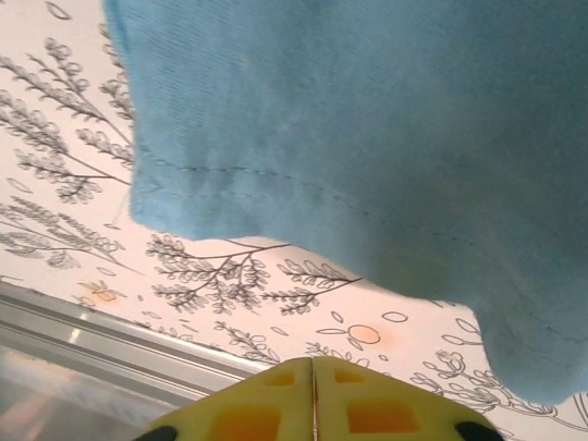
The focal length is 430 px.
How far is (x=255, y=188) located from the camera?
90 mm

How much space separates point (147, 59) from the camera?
0.08 m

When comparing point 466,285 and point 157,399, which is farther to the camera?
point 157,399

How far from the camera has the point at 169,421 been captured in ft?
0.22

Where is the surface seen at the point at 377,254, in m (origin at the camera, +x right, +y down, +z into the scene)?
(0.018, 0.007, 0.091)

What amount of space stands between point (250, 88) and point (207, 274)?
64 millimetres

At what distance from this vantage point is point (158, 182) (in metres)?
0.09

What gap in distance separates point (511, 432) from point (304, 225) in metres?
0.10

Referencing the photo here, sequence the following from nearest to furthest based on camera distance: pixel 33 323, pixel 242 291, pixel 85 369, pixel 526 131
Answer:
1. pixel 526 131
2. pixel 242 291
3. pixel 33 323
4. pixel 85 369

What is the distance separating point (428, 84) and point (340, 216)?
0.03 metres

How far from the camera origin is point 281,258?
107 mm

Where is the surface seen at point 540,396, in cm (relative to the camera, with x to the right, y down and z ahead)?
(5.8, 4.2, 9.8)

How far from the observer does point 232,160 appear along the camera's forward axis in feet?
0.28

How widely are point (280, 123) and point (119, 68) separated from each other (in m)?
0.03

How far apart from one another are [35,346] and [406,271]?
217 millimetres

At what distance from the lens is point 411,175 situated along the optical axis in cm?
7.7

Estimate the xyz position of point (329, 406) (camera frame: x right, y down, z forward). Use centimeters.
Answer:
(0.6, 3.0, 6.8)

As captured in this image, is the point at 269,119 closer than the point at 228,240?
Yes

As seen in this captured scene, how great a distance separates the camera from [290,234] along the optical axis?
9.6 centimetres

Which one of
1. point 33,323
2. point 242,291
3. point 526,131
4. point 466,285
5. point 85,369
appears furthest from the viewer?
point 85,369

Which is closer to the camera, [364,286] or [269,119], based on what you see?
[269,119]

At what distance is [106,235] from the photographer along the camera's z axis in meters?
0.13

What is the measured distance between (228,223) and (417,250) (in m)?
0.04
